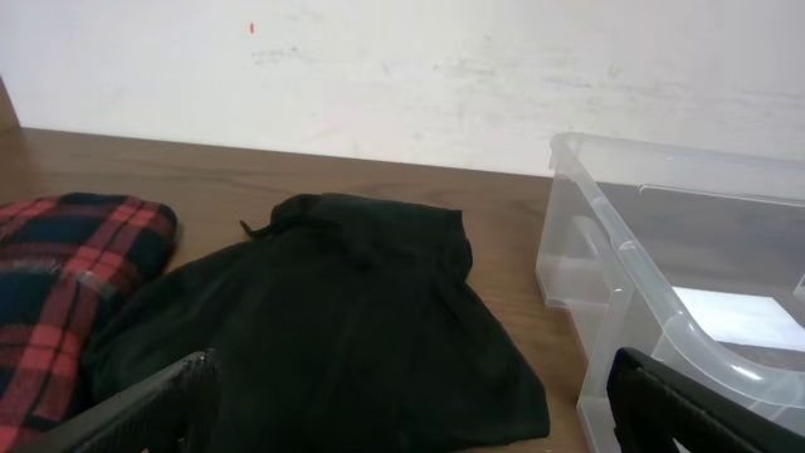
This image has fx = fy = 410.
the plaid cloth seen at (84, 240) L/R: left
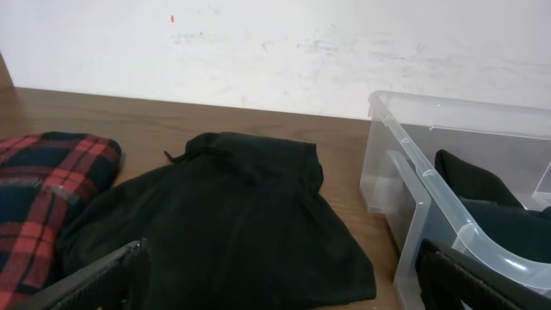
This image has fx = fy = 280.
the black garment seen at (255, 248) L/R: left
